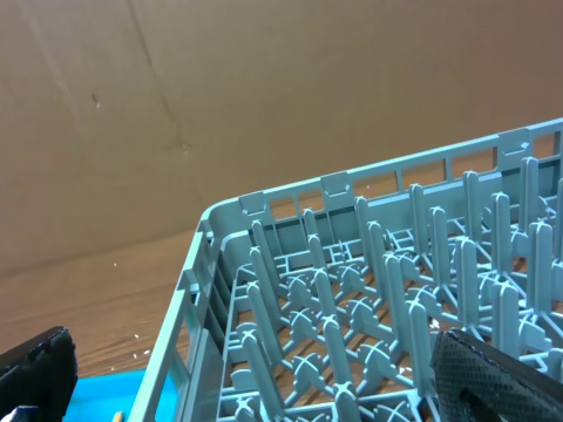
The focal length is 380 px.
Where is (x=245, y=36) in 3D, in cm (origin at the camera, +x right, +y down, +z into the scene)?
(-5.1, -24.7, 53.4)

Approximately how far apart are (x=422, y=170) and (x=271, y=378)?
468 millimetres

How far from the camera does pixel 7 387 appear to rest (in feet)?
0.22

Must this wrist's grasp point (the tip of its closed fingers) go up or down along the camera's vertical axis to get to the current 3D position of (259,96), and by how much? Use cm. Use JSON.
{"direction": "up", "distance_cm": 20.6}

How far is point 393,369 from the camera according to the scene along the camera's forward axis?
286 millimetres

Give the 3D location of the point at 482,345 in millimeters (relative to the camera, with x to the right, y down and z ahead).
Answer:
(42, 28, 83)

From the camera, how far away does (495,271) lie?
13.99 inches

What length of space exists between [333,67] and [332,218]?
0.810 feet

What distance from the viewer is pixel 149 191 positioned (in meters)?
0.62

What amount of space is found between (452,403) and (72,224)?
68.2 cm

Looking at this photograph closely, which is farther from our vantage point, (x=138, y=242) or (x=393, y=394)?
(x=138, y=242)

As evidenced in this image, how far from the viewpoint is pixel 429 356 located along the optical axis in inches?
9.91

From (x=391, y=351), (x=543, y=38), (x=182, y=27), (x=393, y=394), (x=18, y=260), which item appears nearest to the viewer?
(x=393, y=394)

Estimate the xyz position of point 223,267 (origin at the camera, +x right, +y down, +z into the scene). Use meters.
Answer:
(-0.066, 0.064, 0.426)

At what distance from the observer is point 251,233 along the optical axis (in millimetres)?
450

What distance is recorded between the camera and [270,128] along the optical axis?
59.1 centimetres

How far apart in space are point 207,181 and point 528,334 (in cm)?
47.2

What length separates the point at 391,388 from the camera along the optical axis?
0.939 ft

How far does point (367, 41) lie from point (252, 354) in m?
0.47

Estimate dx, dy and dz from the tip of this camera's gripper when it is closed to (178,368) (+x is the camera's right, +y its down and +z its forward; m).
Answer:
(-0.061, 0.070, 0.154)

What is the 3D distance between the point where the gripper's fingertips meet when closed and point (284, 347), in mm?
255

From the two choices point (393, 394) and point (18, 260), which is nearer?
point (393, 394)

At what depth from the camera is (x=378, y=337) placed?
0.33 m

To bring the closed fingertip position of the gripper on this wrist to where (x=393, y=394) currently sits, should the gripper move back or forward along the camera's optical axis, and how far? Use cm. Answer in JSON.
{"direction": "forward", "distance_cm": 17.4}

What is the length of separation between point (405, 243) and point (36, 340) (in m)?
0.40

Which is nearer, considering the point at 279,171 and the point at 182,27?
the point at 182,27

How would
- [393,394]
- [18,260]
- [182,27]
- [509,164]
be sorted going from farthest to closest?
[18,260], [182,27], [509,164], [393,394]
